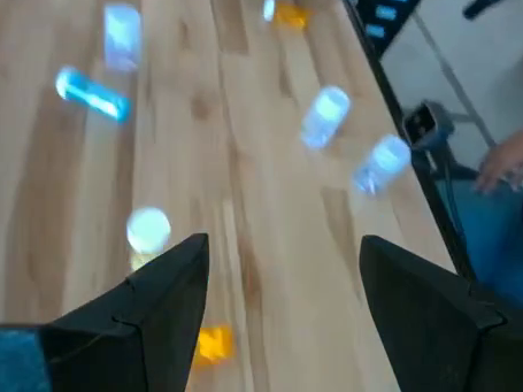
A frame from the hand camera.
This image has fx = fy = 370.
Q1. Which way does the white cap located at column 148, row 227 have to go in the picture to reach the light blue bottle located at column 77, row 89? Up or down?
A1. up

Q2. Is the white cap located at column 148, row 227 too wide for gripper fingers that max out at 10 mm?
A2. yes

